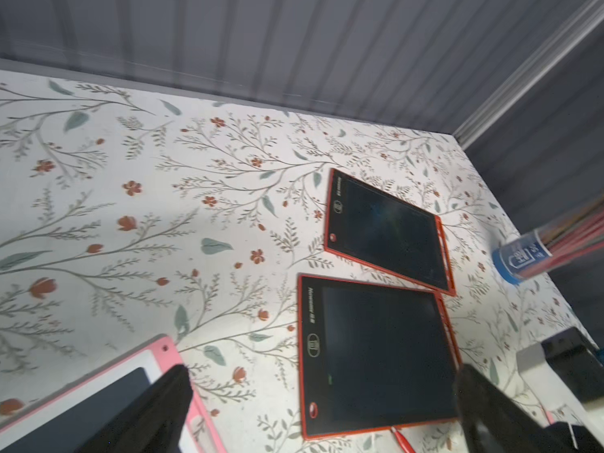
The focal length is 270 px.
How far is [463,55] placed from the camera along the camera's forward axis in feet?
1.659

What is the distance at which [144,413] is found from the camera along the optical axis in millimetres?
76

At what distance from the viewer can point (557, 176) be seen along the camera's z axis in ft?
1.824

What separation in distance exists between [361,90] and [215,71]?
0.262 meters

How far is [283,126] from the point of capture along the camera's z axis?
0.432 m

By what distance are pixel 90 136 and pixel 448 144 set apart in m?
0.681

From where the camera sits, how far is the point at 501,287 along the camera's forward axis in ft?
1.475

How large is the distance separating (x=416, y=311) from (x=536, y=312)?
289mm

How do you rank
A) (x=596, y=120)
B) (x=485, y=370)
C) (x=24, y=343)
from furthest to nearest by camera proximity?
(x=596, y=120) → (x=485, y=370) → (x=24, y=343)

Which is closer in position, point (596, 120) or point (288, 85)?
point (288, 85)

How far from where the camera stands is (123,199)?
282 millimetres

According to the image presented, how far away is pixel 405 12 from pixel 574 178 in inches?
19.01

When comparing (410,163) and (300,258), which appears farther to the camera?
(410,163)

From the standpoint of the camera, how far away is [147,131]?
32.9 centimetres

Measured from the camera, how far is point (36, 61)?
33.6 cm

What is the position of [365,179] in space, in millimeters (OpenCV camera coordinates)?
(108, -73, 448)

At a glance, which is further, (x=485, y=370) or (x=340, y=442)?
(x=485, y=370)

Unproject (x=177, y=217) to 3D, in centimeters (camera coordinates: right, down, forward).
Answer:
(-12.8, -0.8, 29.3)

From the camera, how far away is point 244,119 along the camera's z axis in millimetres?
404

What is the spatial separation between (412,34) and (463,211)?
317 millimetres

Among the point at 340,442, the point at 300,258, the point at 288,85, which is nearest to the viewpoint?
the point at 340,442

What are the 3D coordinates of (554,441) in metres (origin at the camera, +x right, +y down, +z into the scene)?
(0.058, 0.047, 0.059)

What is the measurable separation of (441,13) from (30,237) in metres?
0.587
